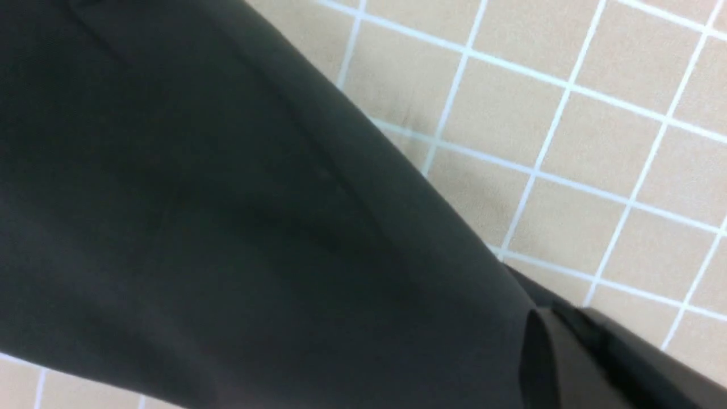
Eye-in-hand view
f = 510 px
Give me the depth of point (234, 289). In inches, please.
About 9.0 in.
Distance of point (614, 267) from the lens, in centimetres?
About 24.3 cm.
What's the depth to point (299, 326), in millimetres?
About 232 mm.
